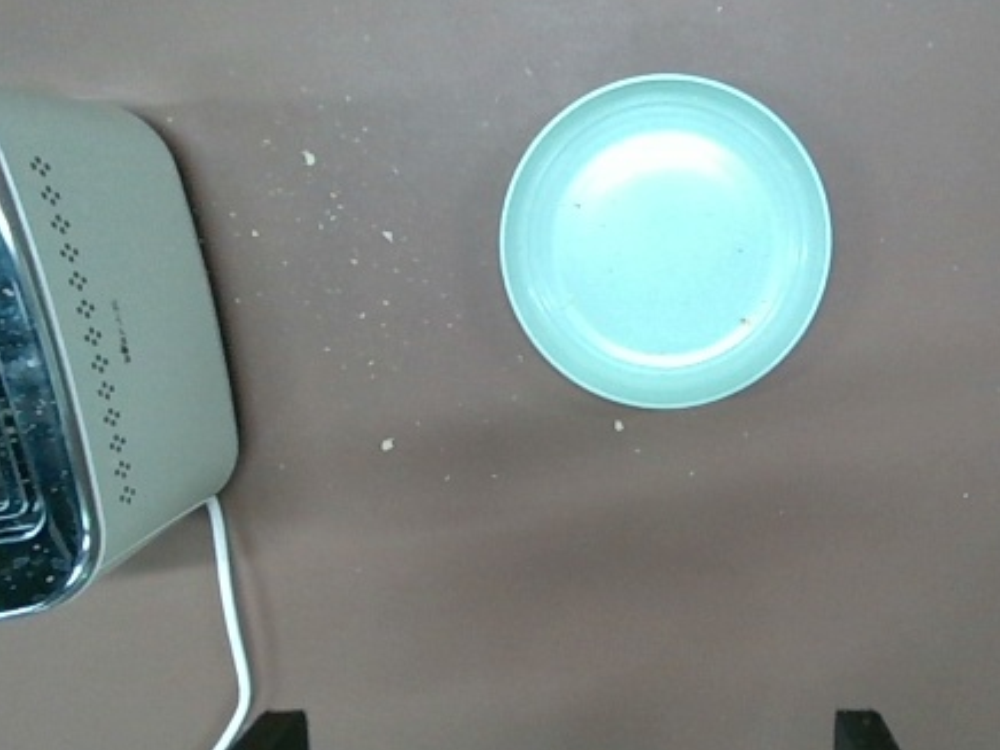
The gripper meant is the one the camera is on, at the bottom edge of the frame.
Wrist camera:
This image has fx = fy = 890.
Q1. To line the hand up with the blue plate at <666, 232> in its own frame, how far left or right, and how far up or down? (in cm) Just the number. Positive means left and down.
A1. -3, -13

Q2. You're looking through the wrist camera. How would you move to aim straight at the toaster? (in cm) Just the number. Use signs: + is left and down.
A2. 24, -4

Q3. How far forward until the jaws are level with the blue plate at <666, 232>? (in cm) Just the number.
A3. 40

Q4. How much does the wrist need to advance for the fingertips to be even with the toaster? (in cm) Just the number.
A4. 23

